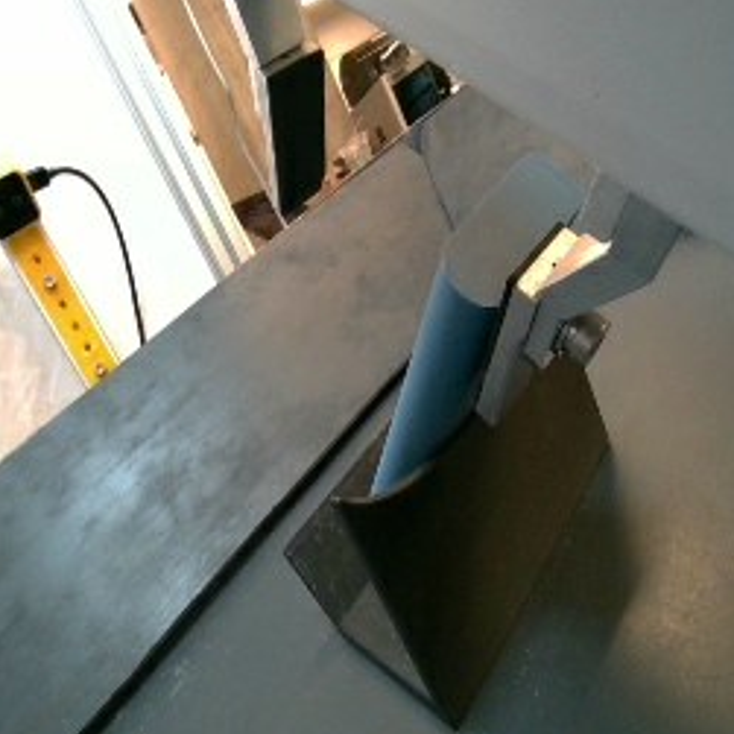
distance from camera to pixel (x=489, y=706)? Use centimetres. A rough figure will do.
Close to 15 cm.
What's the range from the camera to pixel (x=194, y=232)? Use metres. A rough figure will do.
About 0.55 m from the camera.
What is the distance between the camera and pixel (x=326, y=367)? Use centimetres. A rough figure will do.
Approximately 43 cm.
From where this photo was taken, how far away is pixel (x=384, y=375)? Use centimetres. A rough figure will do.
Maybe 42 cm.
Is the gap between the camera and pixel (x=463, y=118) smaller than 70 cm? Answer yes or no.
Yes
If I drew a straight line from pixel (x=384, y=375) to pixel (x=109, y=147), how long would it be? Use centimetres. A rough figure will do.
Roughly 38 cm.
